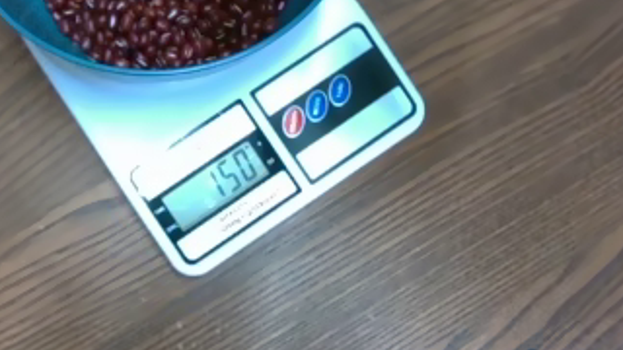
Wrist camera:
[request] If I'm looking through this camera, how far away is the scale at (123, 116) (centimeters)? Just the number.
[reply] 30
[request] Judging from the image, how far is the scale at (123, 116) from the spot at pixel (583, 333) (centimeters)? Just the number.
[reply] 26
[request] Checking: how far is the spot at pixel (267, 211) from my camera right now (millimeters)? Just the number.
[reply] 316
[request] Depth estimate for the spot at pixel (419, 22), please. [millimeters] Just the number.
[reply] 359
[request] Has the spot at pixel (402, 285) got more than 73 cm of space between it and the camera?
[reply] Nope
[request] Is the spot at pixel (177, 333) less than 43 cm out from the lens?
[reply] Yep
